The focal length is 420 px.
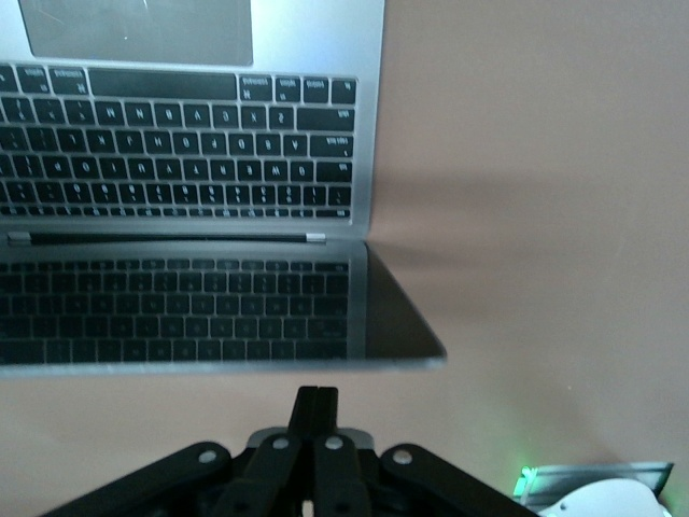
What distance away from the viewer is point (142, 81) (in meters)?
0.273

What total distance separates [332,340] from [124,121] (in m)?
0.232

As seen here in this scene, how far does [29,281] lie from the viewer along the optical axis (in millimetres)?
237

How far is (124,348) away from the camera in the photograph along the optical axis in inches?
6.07

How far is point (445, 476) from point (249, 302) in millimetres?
127

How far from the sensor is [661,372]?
44.0 centimetres

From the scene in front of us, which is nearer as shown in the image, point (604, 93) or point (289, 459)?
point (289, 459)

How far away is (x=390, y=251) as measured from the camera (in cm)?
35.0

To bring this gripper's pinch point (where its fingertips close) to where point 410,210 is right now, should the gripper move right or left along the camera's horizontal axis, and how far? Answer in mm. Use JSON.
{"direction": "right", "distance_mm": 62}

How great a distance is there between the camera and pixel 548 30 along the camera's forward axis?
0.950ft

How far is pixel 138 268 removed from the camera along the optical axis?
26.2 cm

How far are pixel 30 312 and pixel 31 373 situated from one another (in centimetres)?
6.8

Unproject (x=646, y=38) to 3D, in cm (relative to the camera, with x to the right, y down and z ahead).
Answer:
(21.6, -16.0, 29.8)

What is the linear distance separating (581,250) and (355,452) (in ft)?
1.091

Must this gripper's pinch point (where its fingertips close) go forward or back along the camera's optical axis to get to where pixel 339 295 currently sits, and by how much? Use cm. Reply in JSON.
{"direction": "forward", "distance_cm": 4.4}

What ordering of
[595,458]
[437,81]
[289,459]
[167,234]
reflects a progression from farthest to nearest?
1. [595,458]
2. [167,234]
3. [437,81]
4. [289,459]

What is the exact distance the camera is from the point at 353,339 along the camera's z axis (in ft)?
0.506

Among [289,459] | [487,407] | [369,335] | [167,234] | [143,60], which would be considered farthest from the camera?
[487,407]

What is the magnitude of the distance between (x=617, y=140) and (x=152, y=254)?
366mm

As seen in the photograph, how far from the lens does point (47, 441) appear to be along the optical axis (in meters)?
0.401

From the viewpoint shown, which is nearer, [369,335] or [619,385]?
[369,335]

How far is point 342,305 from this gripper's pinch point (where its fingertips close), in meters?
0.049

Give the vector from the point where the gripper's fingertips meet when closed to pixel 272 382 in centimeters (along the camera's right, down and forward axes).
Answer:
(-6.0, 5.7, 23.3)

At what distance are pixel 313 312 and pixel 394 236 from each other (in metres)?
0.175

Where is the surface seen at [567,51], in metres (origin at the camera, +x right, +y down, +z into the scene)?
(0.159, -0.150, 0.297)

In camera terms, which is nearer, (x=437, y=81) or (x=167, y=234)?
(x=437, y=81)

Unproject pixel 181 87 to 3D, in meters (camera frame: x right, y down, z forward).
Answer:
(-0.111, -0.115, 0.277)
